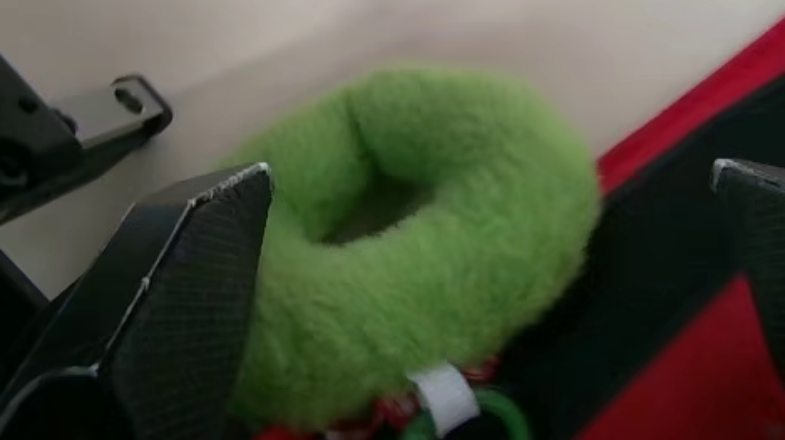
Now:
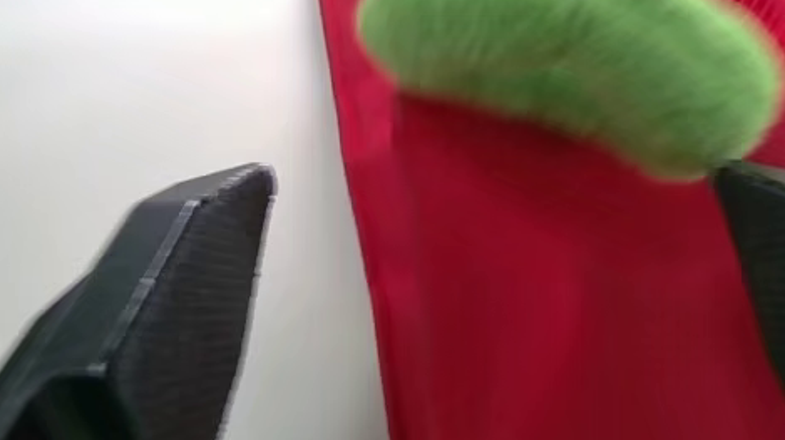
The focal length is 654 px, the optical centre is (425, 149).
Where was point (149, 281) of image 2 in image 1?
on the gripper
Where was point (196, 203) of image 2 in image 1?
on the gripper
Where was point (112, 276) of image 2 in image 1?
on the gripper
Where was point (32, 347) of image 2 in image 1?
on the gripper
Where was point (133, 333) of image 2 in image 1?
on the gripper
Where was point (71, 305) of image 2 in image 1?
on the gripper
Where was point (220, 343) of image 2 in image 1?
on the gripper
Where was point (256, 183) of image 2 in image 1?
on the gripper
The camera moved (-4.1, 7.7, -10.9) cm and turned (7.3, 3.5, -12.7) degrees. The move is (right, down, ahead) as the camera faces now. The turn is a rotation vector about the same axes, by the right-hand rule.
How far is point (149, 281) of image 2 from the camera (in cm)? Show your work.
Same point in image 1: it moves with the camera, so can't triangulate
Depth: about 6.3 cm
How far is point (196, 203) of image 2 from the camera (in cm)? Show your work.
Same point in image 1: it moves with the camera, so can't triangulate
Depth: about 7.5 cm
